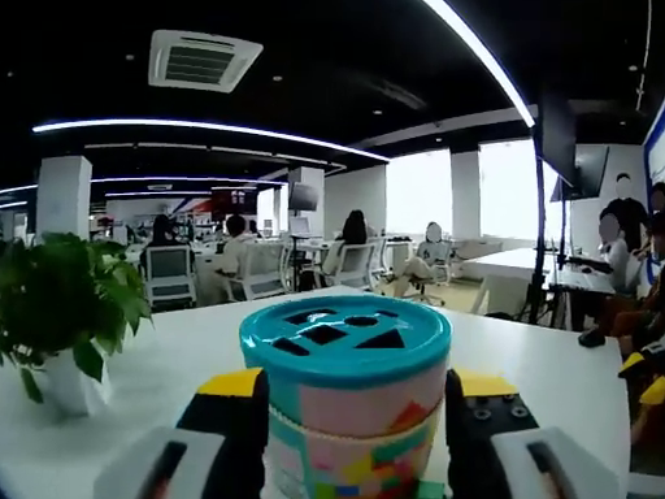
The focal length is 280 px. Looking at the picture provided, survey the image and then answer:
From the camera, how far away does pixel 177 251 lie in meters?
2.248

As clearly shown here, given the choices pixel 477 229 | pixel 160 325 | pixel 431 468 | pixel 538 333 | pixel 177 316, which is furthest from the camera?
pixel 477 229

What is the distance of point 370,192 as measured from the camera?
5663 mm

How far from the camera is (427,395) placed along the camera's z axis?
177 millimetres

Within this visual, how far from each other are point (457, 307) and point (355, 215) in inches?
76.48

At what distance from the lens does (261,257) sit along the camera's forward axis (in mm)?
2541

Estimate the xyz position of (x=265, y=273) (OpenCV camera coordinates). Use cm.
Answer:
(-65.1, 23.1, 259.7)

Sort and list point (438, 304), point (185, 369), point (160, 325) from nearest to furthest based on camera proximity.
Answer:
1. point (185, 369)
2. point (160, 325)
3. point (438, 304)

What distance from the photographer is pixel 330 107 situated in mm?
3632

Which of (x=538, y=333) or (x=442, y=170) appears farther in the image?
(x=442, y=170)

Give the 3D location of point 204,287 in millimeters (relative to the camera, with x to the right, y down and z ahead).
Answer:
(-1396, 408, 2724)

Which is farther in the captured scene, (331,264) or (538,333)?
(331,264)

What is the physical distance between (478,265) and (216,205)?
9.819ft

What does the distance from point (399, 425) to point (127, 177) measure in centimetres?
664.4

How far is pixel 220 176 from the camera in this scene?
605.7cm

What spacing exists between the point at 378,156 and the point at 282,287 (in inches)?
151.64

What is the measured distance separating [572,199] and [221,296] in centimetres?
316.5

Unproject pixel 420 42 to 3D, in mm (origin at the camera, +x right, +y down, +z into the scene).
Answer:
(804, -2015, 1980)

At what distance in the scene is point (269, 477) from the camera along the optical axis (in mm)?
235

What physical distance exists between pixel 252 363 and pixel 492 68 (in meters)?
2.827

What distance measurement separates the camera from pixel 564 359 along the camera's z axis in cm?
41.2

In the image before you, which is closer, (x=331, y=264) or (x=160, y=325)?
(x=160, y=325)

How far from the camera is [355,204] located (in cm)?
586.8
